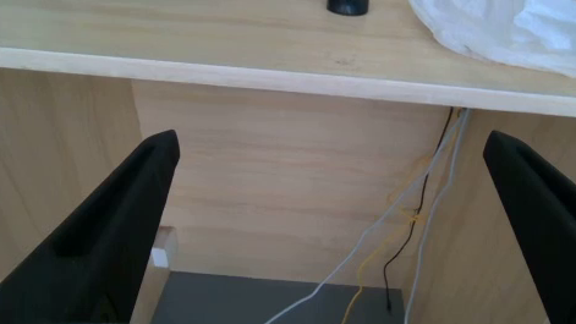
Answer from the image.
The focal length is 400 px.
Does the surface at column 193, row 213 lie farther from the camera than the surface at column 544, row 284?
Yes.
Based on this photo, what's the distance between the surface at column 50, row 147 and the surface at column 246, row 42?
roughly 17.6 inches
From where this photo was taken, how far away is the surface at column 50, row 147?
The surface at column 50, row 147 sits about 26.1 inches away.
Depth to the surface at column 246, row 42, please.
I'd estimate 15.4 inches.
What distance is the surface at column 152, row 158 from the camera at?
Estimated at 4.7 inches.
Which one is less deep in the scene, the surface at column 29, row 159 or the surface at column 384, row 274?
I'd say the surface at column 29, row 159.
